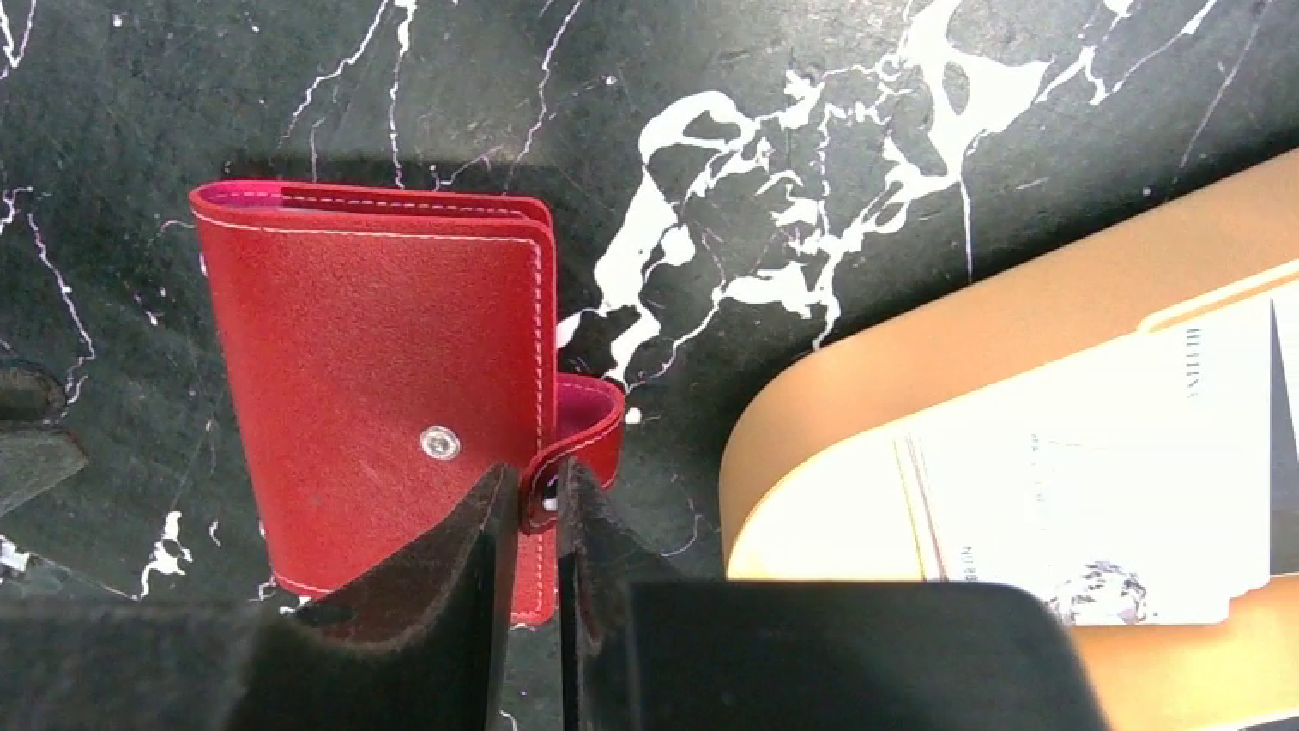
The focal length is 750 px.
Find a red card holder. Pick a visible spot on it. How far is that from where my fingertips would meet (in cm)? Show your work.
Where the fingertips would meet: at (533, 480), depth ≈ 14.9 cm
Red card holder: at (381, 285), depth ≈ 14.6 cm
Forward = object depth − fingertip depth = 14.6 − 14.9 = -0.3 cm
Right of the fingertips ≈ -3.0 cm
Down from the fingertips ≈ -3.9 cm
Distance = √(forward² + right² + down²) = √((-0.3)² + (-3.0)² + (-3.9)²) = 4.9 cm
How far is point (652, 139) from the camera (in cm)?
14.8
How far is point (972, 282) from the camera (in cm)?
15.5
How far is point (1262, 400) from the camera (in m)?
0.143
